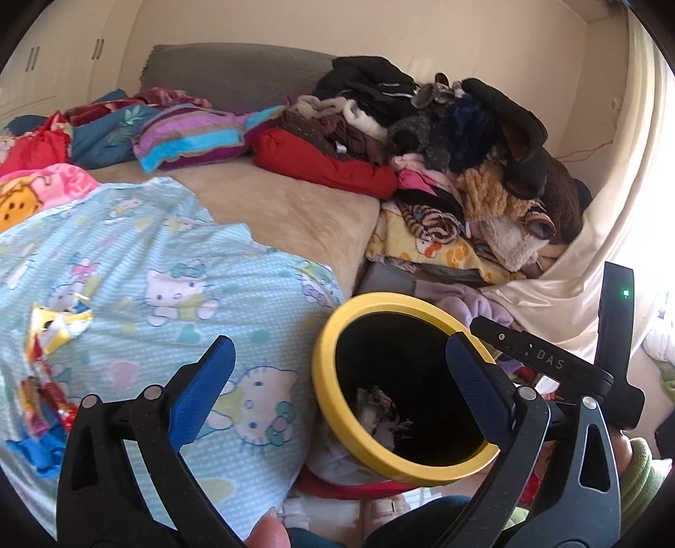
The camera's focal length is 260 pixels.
I want the one farther from the camera, the spot at <531, 348> or the spot at <317, 137>. Answer in a sentence.
I think the spot at <317, 137>.
I want the one farther from the camera, the spot at <271, 71> or the spot at <415, 253>. Answer in a sentence.
I think the spot at <271, 71>.
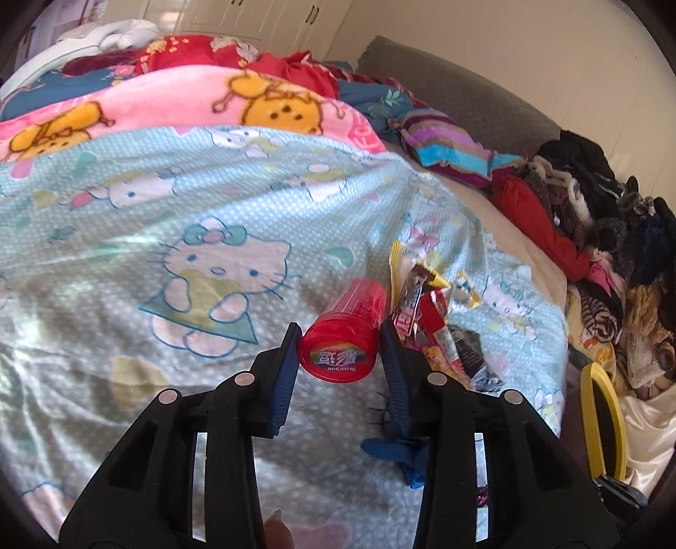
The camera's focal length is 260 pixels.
I want the one farther from the camera, the spot at <531, 257> or the spot at <492, 134>. Answer in a sentence.
I think the spot at <492, 134>.
I want the one farther from the camera, the spot at <298, 234> or the spot at <294, 120>. Answer in a sentence.
I think the spot at <294, 120>.
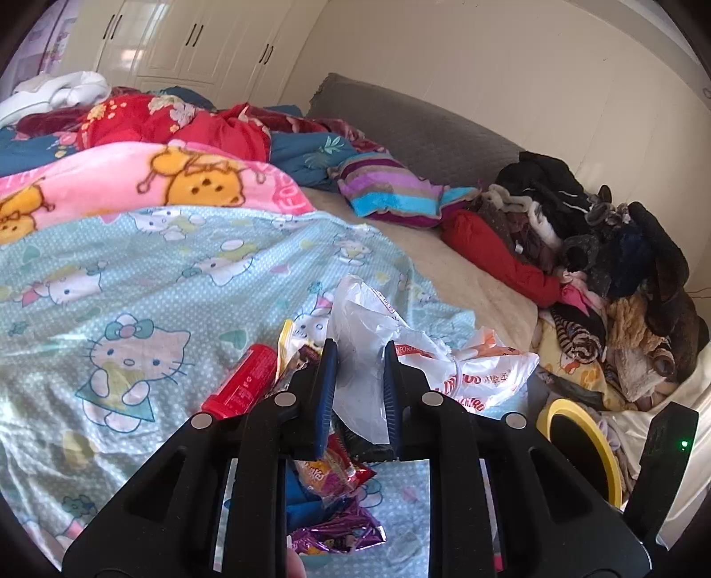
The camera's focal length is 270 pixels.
I want the one farther from the camera, the spot at <517, 74> or the spot at <350, 400>. Answer in a sentence.
I think the spot at <517, 74>.
I want the one farther from the camera, the spot at <470, 79> or the spot at <582, 258>. Answer in a sentence.
I think the spot at <470, 79>.
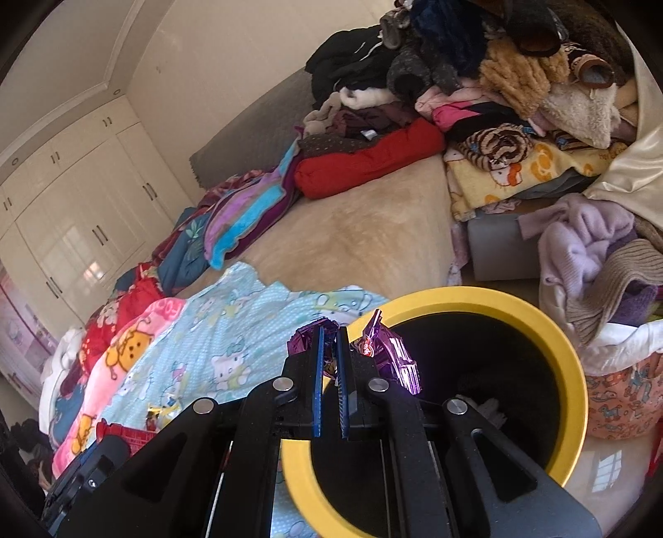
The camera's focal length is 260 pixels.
I want the one farther from the camera, the spot at <209, 119> or the spot at <295, 371>. Answer in a sentence.
I think the spot at <209, 119>.
